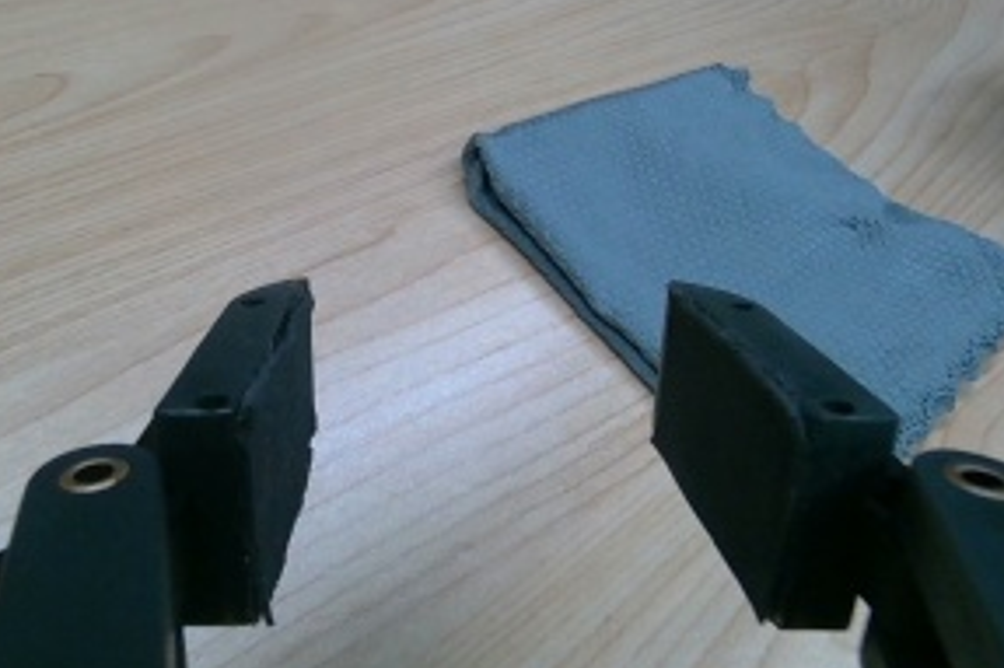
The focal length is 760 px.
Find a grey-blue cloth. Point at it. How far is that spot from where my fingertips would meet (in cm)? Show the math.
Where the fingertips would meet: pixel (477, 348), depth: about 11.4 cm
Grey-blue cloth: pixel (655, 183), depth: about 22.3 cm
Forward = object depth - fingertip depth = 22.3 - 11.4 = 10.9 cm
Right of the fingertips: about 6.2 cm
Down from the fingertips: about -4.1 cm
Straight-line distance = sqrt(forward^2 + right^2 + down^2) = sqrt(10.9^2 + 6.2^2 + (-4.1)^2) = 13.2 cm
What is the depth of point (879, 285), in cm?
21.0
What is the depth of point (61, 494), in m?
0.06
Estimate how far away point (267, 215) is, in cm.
19.2
